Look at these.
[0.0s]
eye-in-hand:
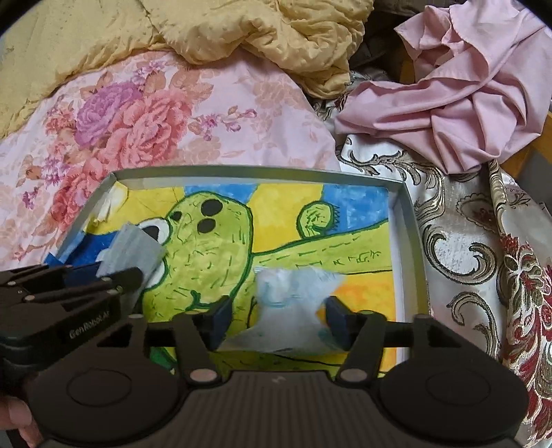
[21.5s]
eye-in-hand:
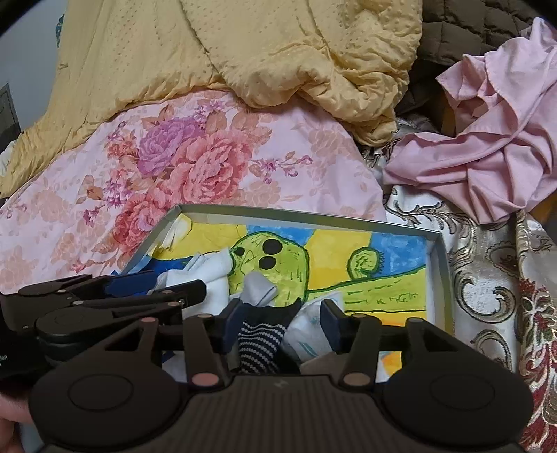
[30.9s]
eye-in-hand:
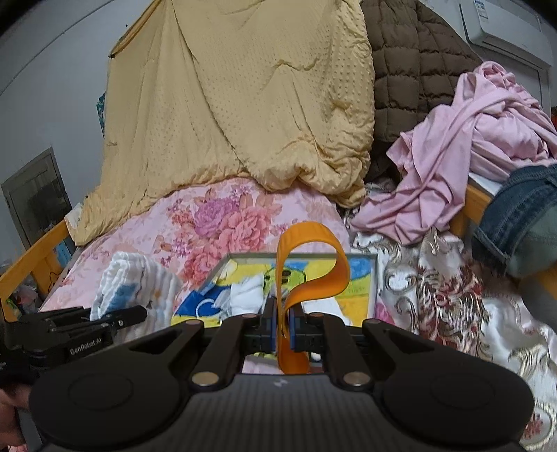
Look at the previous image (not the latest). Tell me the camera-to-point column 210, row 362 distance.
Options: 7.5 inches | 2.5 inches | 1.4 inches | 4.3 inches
2.5 inches
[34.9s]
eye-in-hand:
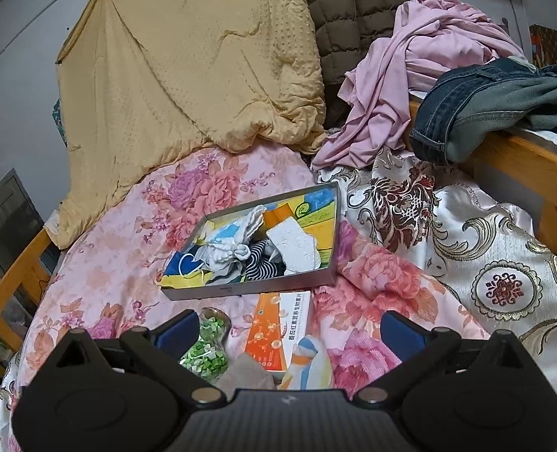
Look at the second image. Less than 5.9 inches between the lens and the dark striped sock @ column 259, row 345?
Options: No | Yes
No
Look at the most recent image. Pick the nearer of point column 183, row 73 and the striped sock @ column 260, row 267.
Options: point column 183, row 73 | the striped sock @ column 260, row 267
the striped sock @ column 260, row 267
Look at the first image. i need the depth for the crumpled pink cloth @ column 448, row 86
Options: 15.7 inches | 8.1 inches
8.1 inches
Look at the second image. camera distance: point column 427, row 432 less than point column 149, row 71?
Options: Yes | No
Yes
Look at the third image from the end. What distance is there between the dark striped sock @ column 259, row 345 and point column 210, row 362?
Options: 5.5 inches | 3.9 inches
5.5 inches
